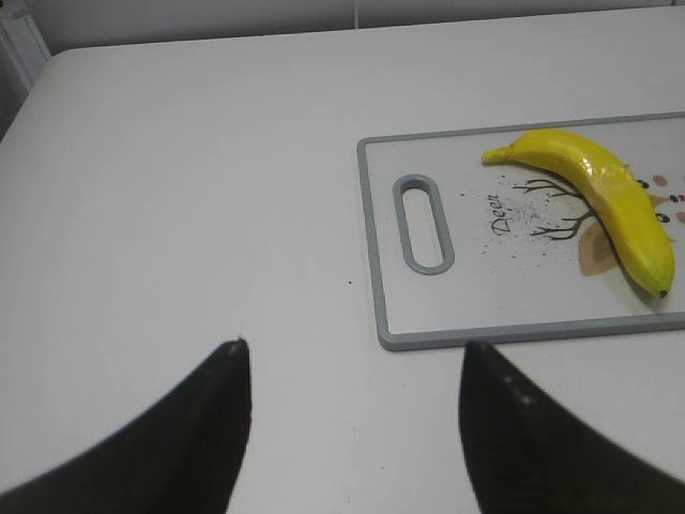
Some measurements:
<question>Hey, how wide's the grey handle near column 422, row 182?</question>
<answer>About 41 millimetres</answer>
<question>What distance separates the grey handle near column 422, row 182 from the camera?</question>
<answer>About 473 millimetres</answer>
